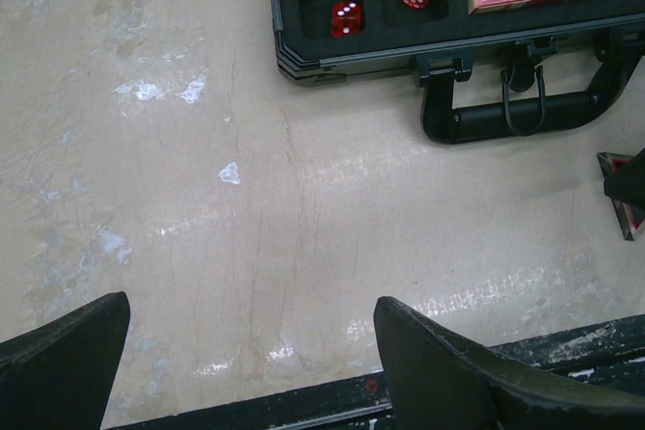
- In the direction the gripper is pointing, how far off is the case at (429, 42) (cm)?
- About 18.3 cm.
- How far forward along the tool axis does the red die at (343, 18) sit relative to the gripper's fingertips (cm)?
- About 20.1 cm, forward only.
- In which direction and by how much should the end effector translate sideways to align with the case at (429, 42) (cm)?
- About 10.7 cm right.
